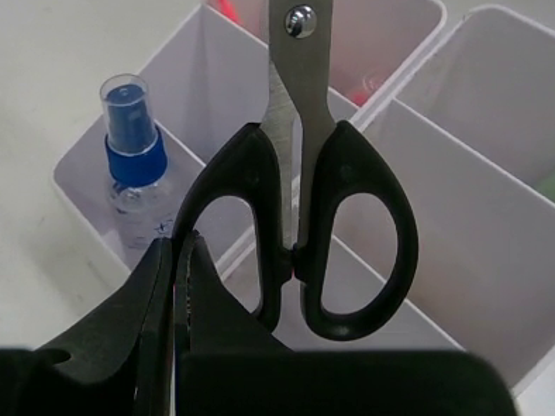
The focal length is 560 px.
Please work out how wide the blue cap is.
17 mm

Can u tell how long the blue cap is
43 mm

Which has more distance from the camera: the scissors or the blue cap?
the blue cap

